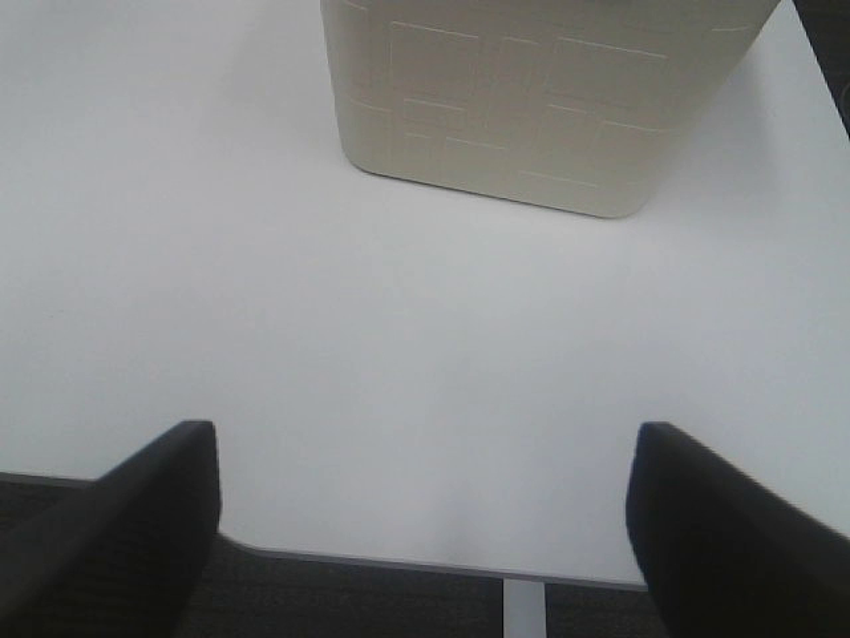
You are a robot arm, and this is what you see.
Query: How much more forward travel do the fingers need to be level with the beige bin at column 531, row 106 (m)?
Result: roughly 0.22m
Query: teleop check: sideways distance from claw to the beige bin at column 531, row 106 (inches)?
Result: 2in right
